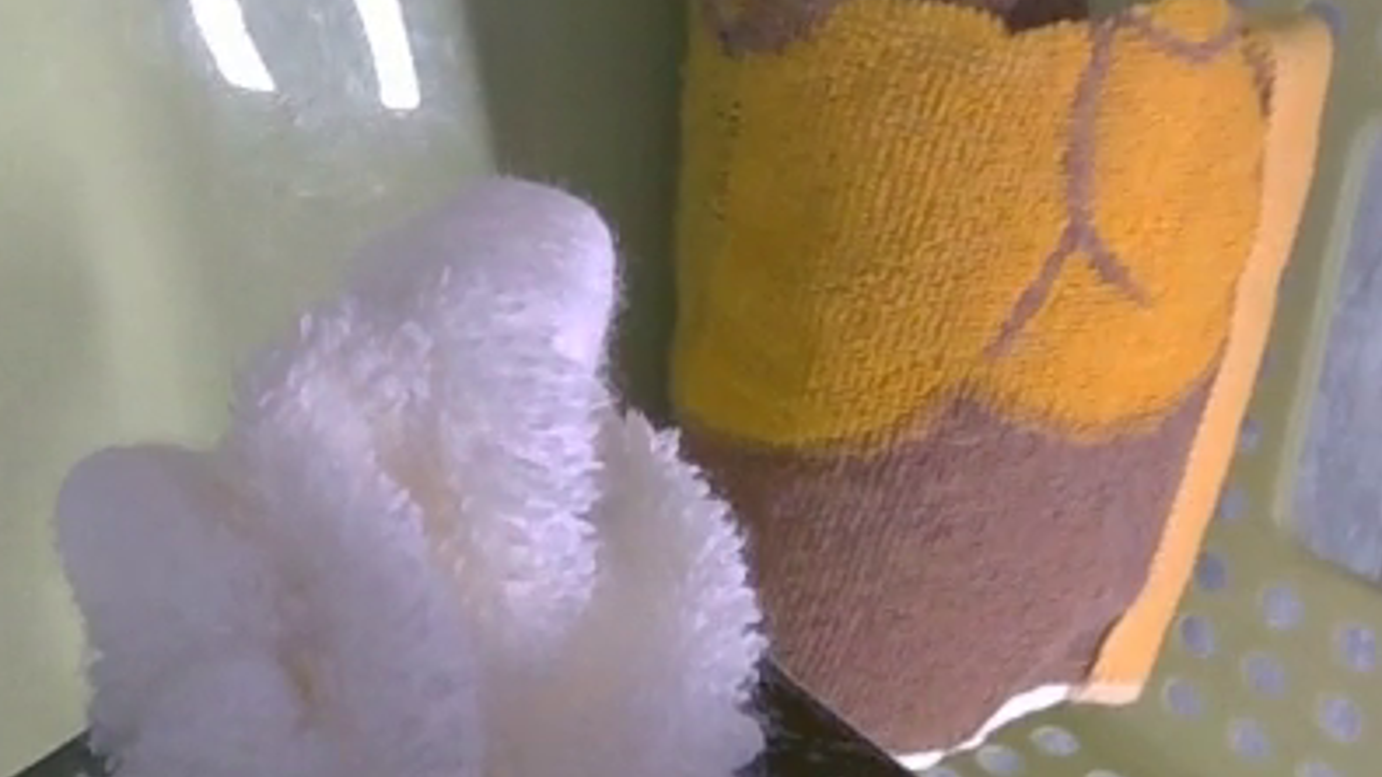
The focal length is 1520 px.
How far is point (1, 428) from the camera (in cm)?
21.2
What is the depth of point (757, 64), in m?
0.191
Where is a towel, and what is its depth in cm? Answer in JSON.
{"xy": [411, 596], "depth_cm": 8.3}
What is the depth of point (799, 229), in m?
0.195
